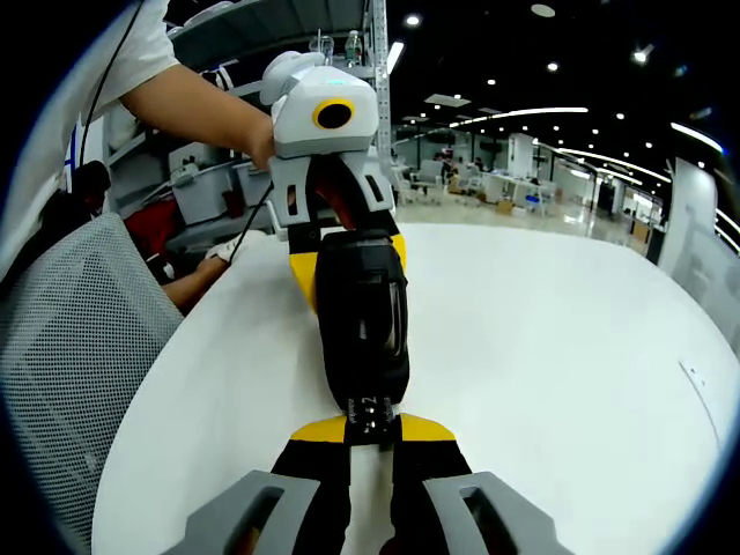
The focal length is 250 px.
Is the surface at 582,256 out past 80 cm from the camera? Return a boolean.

False

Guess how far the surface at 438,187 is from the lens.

450.2 cm

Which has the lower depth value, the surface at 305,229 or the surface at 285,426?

The surface at 285,426

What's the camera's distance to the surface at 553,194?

384.0 cm

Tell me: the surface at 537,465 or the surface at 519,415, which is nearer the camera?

The surface at 537,465

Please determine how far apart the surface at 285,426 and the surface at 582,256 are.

54.1 cm

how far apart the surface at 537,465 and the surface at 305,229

21.1 cm

